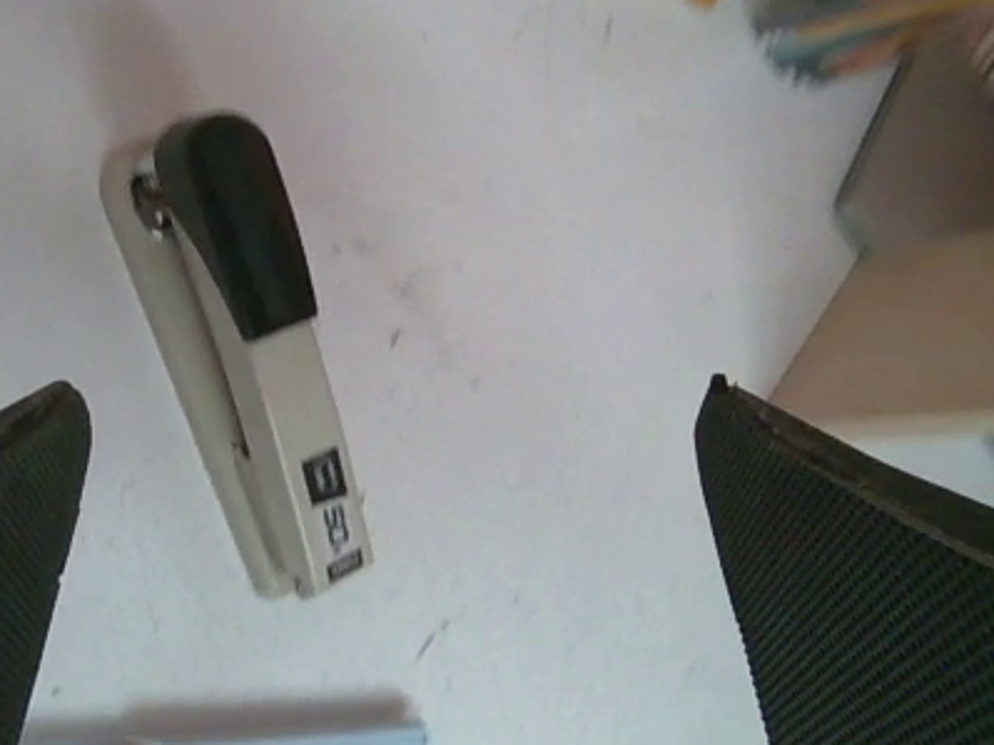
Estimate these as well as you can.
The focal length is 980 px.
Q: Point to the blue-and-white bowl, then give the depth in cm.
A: not in this picture
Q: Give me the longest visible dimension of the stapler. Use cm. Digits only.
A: 14.3
